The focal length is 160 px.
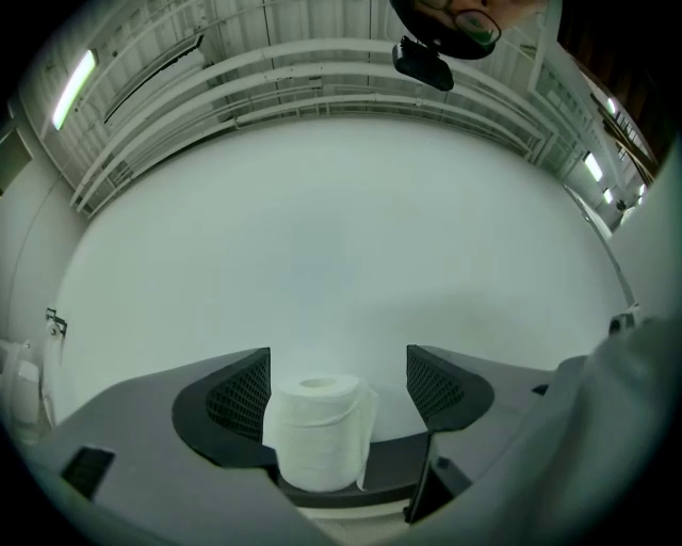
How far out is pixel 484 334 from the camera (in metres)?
0.215

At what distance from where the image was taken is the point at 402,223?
1.092ft

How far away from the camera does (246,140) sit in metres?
0.707

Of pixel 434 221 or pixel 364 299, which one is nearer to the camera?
pixel 364 299

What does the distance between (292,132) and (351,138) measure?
1.151ft

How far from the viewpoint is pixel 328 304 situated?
0.823 ft

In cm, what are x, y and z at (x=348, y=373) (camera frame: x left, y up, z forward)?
(-1.1, -14.2, 20.3)

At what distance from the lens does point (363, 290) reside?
0.260 m

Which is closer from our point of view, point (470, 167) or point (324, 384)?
point (324, 384)

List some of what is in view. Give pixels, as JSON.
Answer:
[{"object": "roll", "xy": [314, 431]}]

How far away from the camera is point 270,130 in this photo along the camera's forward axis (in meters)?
0.758

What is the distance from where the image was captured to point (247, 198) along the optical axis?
39.6cm

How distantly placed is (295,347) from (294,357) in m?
0.016

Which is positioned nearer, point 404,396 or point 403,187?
point 404,396

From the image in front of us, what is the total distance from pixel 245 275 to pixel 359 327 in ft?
0.743

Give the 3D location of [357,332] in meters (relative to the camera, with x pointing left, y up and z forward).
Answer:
(-0.025, -0.090, 0.230)

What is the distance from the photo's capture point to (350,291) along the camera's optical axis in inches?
10.26

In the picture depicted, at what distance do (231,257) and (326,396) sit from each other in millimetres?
308
